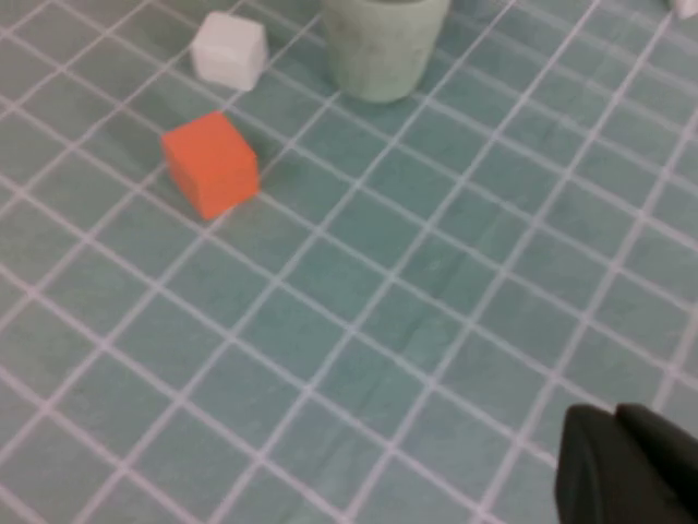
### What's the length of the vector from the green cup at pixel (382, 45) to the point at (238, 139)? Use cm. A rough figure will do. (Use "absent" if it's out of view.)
9 centimeters

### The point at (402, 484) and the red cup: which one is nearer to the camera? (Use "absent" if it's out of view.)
absent

